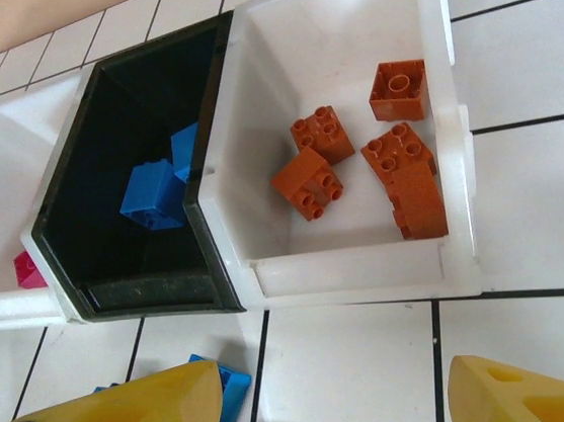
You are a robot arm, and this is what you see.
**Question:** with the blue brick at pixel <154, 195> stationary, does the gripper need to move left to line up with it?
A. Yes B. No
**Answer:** A

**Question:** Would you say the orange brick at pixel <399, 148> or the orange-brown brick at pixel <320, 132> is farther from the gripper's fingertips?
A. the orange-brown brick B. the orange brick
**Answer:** A

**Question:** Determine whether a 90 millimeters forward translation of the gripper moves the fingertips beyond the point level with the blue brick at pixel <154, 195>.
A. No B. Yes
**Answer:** A

